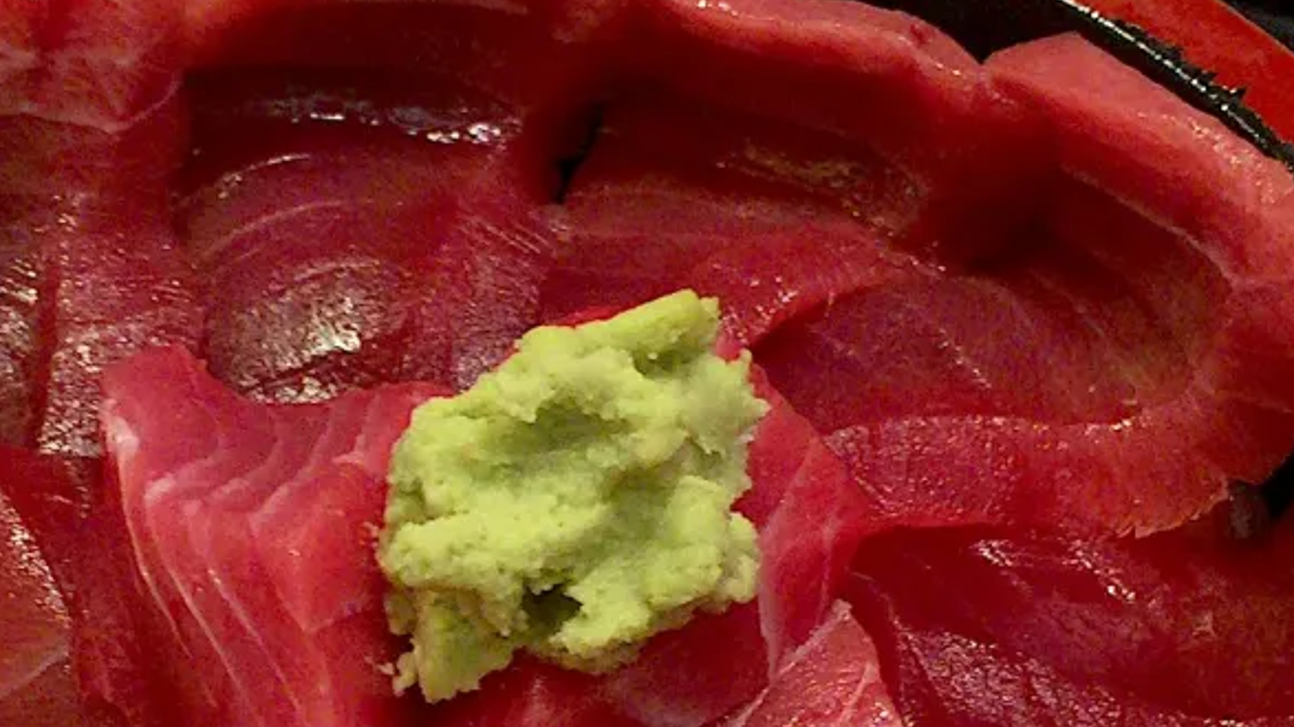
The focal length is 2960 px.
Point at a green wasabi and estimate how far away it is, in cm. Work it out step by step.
Pixel: (572, 501)
Edges: (400, 664), (739, 355)
Apparent size = sqrt((739 - 400)^2 + (664 - 355)^2) = 459 px
True size ≈ 3.2 cm
Depth = focal length * true size / apparent size = 2960 * 3.2 / 459 = 20.6 cm
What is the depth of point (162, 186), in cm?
24.1
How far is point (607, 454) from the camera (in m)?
0.205
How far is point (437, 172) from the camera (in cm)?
24.7
